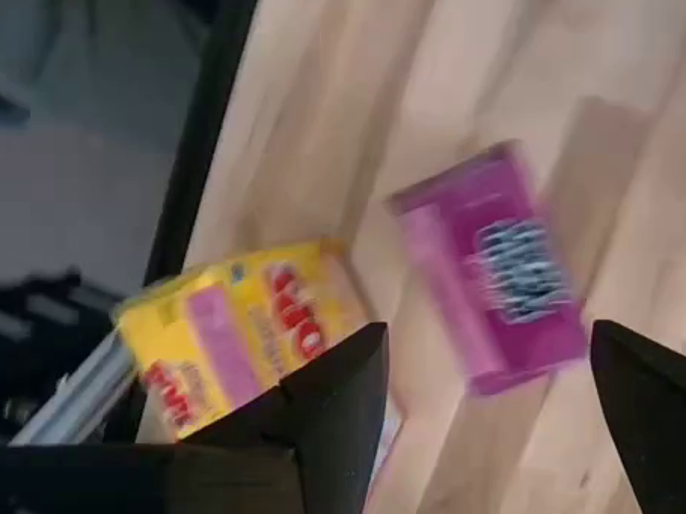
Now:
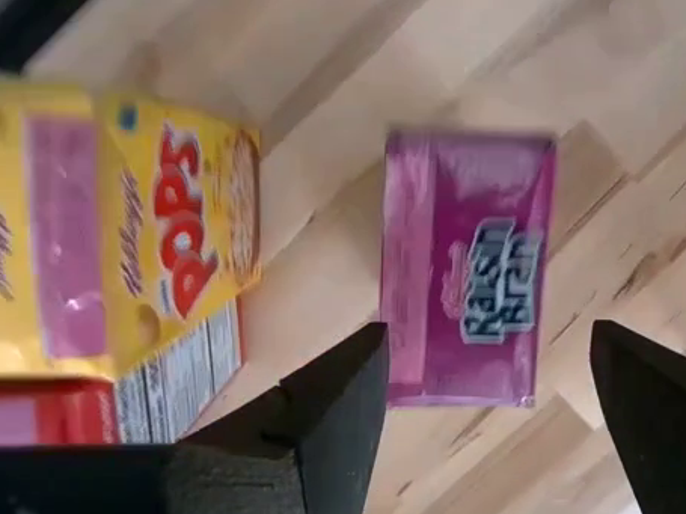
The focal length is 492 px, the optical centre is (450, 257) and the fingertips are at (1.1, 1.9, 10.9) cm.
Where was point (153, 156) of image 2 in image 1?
[263, 290]
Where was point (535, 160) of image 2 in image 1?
[500, 168]
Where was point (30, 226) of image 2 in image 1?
[209, 365]
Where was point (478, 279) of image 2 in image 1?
[503, 273]
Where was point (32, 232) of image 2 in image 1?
[211, 368]
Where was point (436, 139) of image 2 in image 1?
[420, 188]
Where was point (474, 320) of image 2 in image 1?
[515, 305]
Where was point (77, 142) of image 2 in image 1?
[214, 303]
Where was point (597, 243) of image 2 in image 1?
[652, 186]
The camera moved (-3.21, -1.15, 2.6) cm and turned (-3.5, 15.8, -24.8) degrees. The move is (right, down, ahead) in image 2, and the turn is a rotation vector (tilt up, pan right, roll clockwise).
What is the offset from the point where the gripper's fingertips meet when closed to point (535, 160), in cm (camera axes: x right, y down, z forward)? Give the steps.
In image 1: (500, 168)
Lens distortion: small
With the camera's turn undone = (500, 168) rotated by (3.5, -15.8, 24.8) degrees = (407, 138)
Disparity in x = 407 - 535 = -128 px
Pixels from centre = 407 - 450 = -43 px
Depth = (focal length * move right - pixels from centre * move ahead) / disparity = (492 * (-3.21) - (-43) * 2.6) / (-128) = (-1579.32 - (-111.8)) / (-128) = -1467.52 / (-128) = 11.5 cm
Right of the camera = (x - centre x) * depth / focal length = (535 - 450) * 11.5 / 492 = 2.0 cm
Down from the camera = (y - centre y) * depth / focal length = (160 - 257) * 11.5 / 492 = -2.3 cm
From the fingertips = (right, down, depth) - fingertips = (2.0, -2.3, 11.5) - (1.1, 1.9, 10.9) = (0.9, -4.2, 0.6) cm
Would the fingertips close on that exact spot? no
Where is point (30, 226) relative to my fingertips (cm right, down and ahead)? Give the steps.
In image 1: (209, 365)
Lens distortion: small
With the camera's turn undone = (209, 365) rotated by (3.5, -15.8, 24.8) degrees = (-9, 188)
Disparity in x = -9 - 30 = -39 px
Pixels from centre = -9 - 450 = -459 px
Depth = (focal length * move right - pixels from centre * move ahead) / disparity = (492 * (-3.21) - (-459) * 2.6) / (-39) = (-1579.32 - (-1193.4)) / (-39) = -385.92 / (-39) = 9.9 cm
Right of the camera ~ -8.6 cm
Down from the camera ~ -0.6 cm
From the fingertips = (right, down, depth) - fingertips = (-8.6, -0.6, 9.9) - (1.1, 1.9, 10.9) = (-9.7, -2.5, -1.0) cm
Would the fingertips close on that exact spot? no
